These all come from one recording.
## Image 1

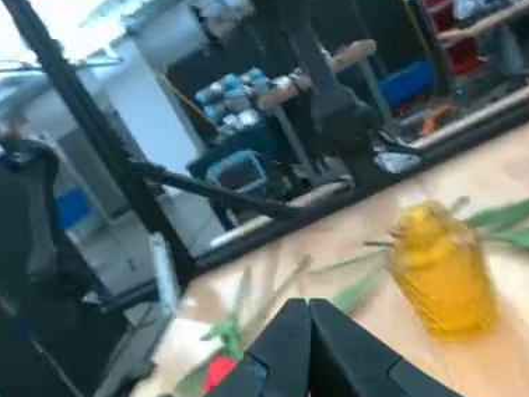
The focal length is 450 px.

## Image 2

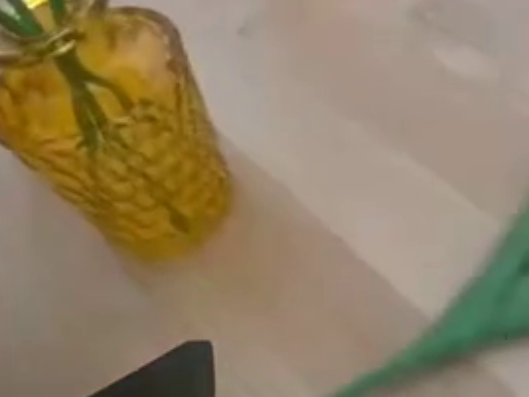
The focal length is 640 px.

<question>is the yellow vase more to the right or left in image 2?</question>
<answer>left</answer>
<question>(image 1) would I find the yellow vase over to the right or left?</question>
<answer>right</answer>
